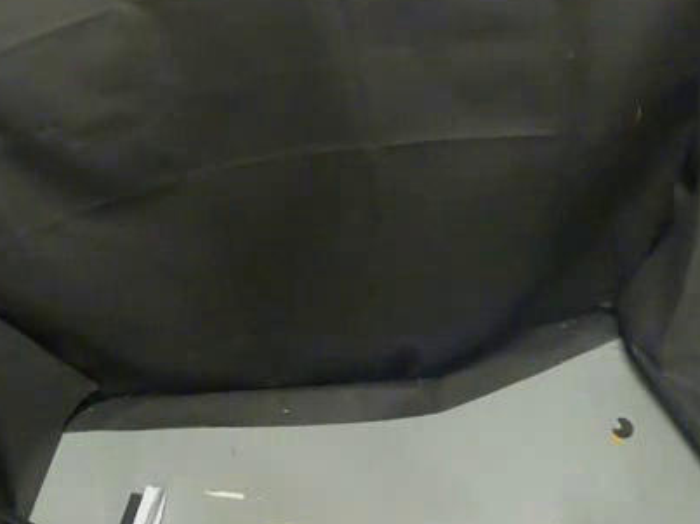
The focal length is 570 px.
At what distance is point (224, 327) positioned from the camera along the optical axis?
976 mm

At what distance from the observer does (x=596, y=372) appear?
103.0 centimetres

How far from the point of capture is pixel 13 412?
37.04 inches

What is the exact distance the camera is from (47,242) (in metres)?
0.842

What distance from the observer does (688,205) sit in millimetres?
898

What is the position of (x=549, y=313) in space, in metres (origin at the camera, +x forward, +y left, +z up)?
(1.058, -0.396, -0.102)

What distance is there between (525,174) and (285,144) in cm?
35.4

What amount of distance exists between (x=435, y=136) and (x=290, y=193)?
228mm

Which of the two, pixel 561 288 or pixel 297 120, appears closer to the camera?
pixel 297 120

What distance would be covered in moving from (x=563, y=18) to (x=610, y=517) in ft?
2.954

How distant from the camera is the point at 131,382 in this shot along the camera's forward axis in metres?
1.062

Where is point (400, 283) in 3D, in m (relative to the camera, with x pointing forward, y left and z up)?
(0.928, -0.084, -0.040)

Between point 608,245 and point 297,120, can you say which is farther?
point 608,245

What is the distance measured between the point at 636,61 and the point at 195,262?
30.22 inches

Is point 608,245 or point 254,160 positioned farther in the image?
point 608,245

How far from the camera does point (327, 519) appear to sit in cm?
84.5

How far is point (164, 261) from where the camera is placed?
2.885 feet

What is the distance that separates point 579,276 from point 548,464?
0.408m

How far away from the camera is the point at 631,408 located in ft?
3.126

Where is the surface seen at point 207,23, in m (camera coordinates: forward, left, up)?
(0.669, 0.185, 0.378)

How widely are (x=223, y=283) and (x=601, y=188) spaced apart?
65.2 centimetres
